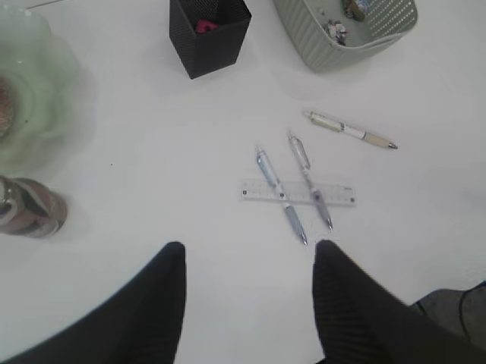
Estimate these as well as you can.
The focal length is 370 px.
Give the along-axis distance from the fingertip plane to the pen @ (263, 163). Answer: 36.6 centimeters
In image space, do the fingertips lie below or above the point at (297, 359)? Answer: above
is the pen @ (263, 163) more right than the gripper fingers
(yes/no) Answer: yes
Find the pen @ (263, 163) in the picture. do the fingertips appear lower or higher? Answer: lower
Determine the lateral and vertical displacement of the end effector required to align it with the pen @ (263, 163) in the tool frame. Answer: 2.3 centimeters right, 9.8 centimeters down
